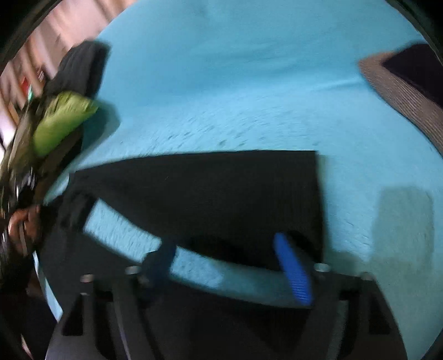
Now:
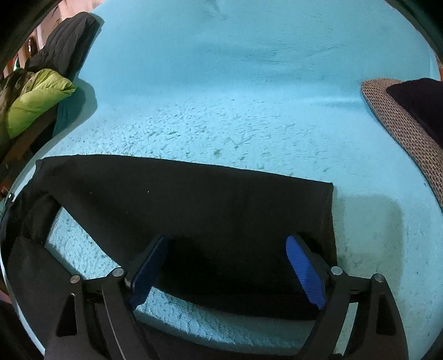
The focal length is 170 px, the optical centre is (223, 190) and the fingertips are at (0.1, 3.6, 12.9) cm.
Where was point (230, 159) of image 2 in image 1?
[232, 146]
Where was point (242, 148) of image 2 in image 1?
[243, 136]
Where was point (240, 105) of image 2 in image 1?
[245, 102]
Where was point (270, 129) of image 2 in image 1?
[269, 118]
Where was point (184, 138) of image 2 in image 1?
[197, 136]
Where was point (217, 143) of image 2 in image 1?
[223, 135]
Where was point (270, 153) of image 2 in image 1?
[267, 138]
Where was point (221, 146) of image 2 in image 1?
[225, 137]
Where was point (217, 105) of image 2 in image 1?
[225, 105]
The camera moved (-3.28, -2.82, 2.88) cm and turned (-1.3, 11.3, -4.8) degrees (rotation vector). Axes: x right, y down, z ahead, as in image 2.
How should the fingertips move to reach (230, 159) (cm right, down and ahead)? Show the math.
Match in image 1: (232, 146)
Lens distortion: small
Corrected for the turn = (232, 146) rotated by (1.3, -11.3, 4.8) degrees = (202, 141)
Shift in x = 202 − 230 = -28 px
Pixels from centre = 202 − 223 = -21 px
Depth = (focal length × move right − pixels from centre × move ahead) / shift = (170 × (-3.28) − (-21) × 2.88) / (-28) = (-557.6 − (-60.48)) / (-28) = -497.12 / (-28) = 17.8 cm
Right of the camera = (x − centre x) × depth / focal length = (230 − 223) × 17.8 / 170 = 0.7 cm
Down from the camera = (y − centre y) × depth / focal length = (159 − 190) × 17.8 / 170 = -3.2 cm
From the fingertips = (right, down, depth) − fingertips = (0.7, -3.2, 17.8) − (0.1, 3.6, 12.9) = (0.6, -6.8, 4.9) cm
If I closed now, would that point be between the fingertips? no
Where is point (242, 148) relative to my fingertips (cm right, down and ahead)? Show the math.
Match in image 1: (243, 136)
Lens distortion: small
Corrected for the turn = (243, 136) rotated by (1.3, -11.3, 4.8) degrees = (214, 133)
Shift in x = 214 − 242 = -28 px
Pixels from centre = 214 − 223 = -9 px
Depth = (focal length × move right − pixels from centre × move ahead) / shift = (170 × (-3.28) − (-9) × 2.88) / (-28) = (-557.6 − (-25.92)) / (-28) = -531.68 / (-28) = 19.0 cm
Right of the camera = (x − centre x) × depth / focal length = (242 − 223) × 19.0 / 170 = 2.1 cm
Down from the camera = (y − centre y) × depth / focal length = (148 − 190) × 19.0 / 170 = -4.7 cm
From the fingertips = (right, down, depth) − fingertips = (2.1, -4.7, 19.0) − (0.1, 3.6, 12.9) = (2.0, -8.3, 6.1) cm
If I closed now, would that point be between the fingertips? no
